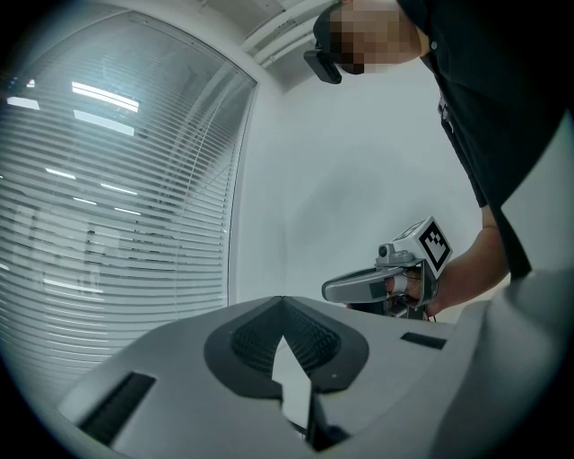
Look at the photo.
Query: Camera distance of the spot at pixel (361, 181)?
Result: About 49.5 cm.
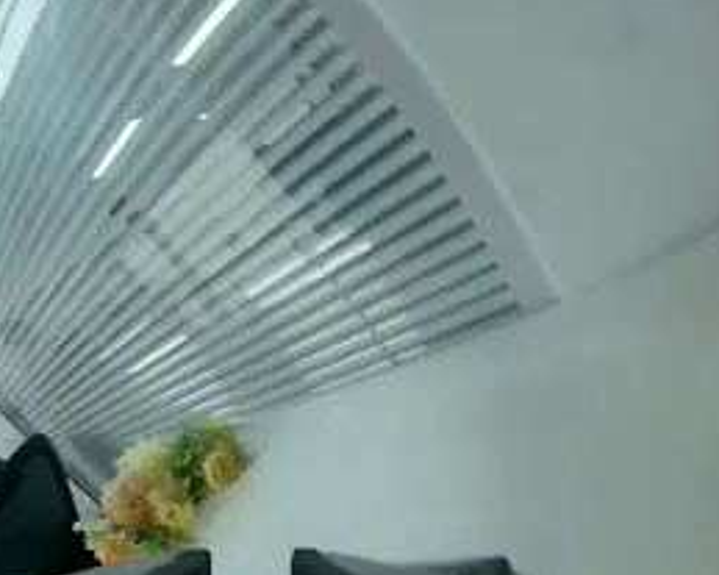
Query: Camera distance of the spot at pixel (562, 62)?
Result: About 29.2 cm.
